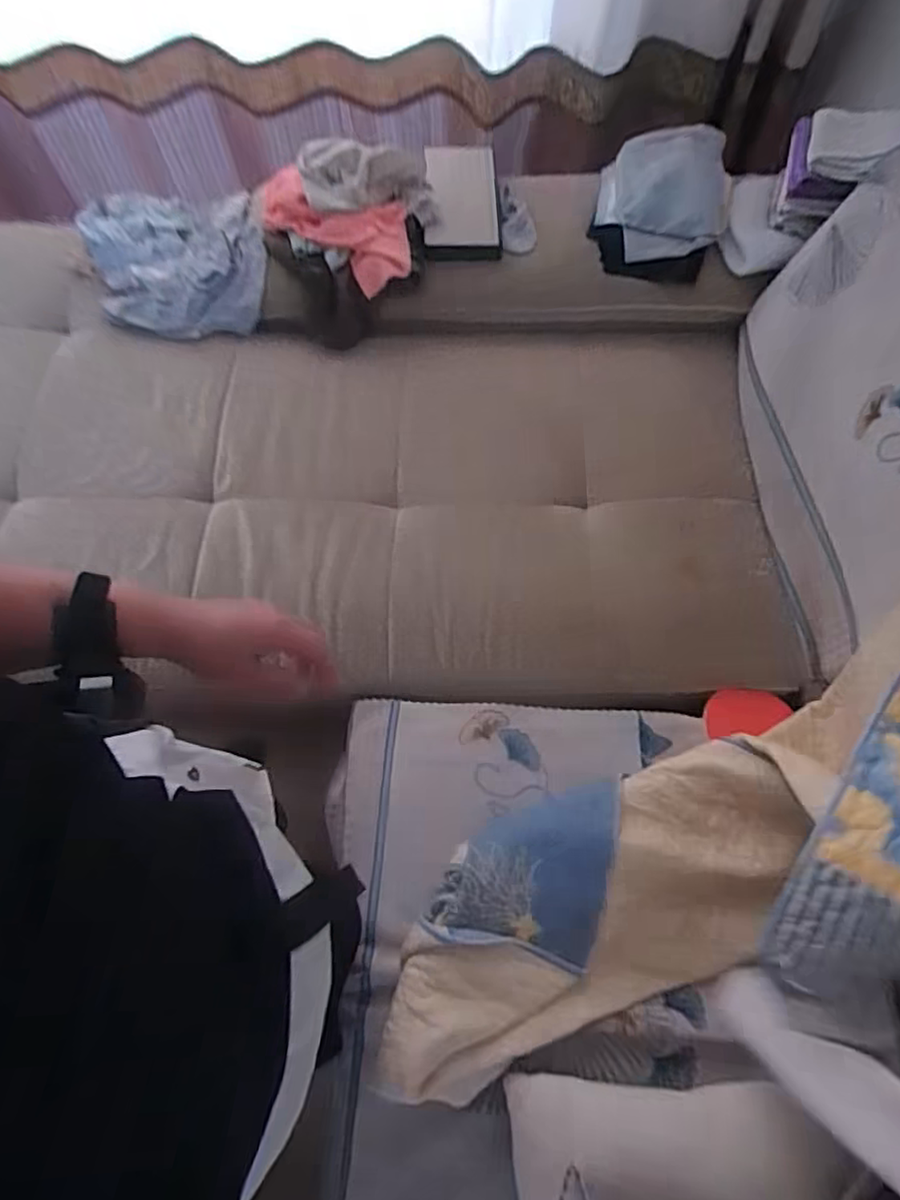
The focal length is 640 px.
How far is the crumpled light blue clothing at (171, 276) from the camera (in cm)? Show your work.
Edge pixels: (88, 259), (267, 259)
True span ≈ 35.3 cm
Apparent span = 267 − 88 = 179 px
Distance from the camera = focal length × true span / apparent span = 640 × 35.3 / 179 = 126.2 cm
